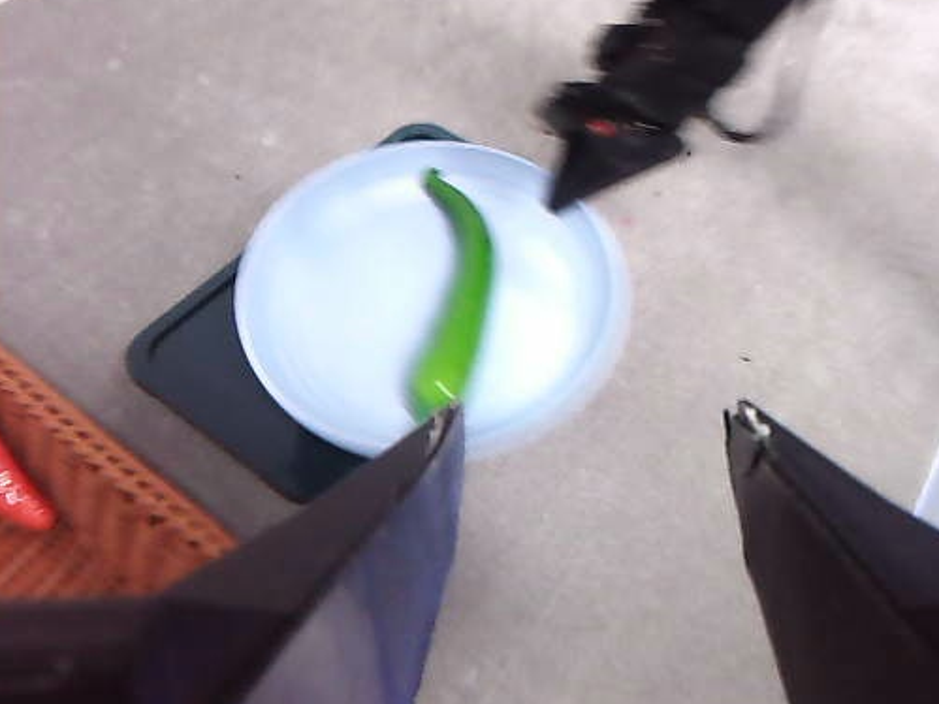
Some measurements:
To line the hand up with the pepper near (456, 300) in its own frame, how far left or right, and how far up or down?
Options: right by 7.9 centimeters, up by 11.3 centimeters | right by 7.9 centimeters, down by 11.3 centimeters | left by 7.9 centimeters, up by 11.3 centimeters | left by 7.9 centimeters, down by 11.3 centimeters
left by 7.9 centimeters, down by 11.3 centimeters
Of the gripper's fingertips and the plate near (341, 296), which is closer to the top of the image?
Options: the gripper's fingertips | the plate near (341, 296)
the plate near (341, 296)
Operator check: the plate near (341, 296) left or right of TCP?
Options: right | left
left
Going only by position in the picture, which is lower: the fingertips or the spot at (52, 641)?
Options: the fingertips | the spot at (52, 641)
the spot at (52, 641)
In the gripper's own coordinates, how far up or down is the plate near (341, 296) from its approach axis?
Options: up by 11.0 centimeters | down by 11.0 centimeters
down by 11.0 centimeters
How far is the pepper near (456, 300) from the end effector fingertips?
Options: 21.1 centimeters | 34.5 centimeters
34.5 centimeters
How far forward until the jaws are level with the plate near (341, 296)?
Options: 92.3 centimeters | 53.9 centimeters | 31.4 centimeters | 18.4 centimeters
31.4 centimeters
